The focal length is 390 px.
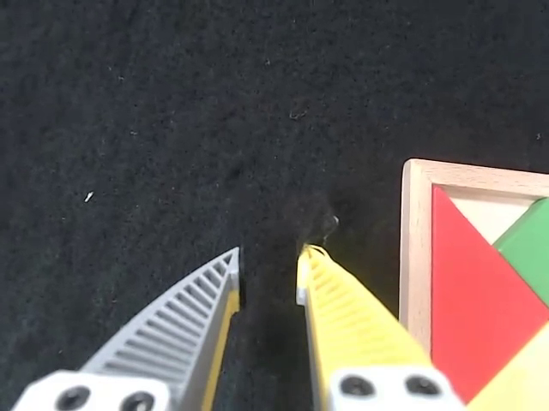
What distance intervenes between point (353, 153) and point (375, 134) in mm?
13

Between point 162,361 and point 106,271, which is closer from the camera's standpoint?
point 162,361

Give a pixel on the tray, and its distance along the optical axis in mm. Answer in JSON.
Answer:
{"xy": [413, 248], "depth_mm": 153}

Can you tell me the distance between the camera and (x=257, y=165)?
16.1 centimetres

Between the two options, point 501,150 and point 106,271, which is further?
point 501,150

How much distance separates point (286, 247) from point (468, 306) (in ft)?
0.238

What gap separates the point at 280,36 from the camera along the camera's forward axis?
175 mm

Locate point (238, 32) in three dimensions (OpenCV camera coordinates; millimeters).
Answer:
(-12, -75, 174)

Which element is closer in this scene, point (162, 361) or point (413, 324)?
point (162, 361)

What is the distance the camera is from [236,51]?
17.1cm

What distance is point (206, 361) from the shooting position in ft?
0.322

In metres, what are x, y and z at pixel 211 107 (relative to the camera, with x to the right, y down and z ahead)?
(-0.023, -0.039, 0.165)

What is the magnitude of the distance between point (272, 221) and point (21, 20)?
13.8 cm

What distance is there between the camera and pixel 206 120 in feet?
0.536

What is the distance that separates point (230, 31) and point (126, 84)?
0.051 metres

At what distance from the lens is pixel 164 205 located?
6.10 inches

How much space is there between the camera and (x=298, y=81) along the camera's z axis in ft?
0.560

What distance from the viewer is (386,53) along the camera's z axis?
177mm
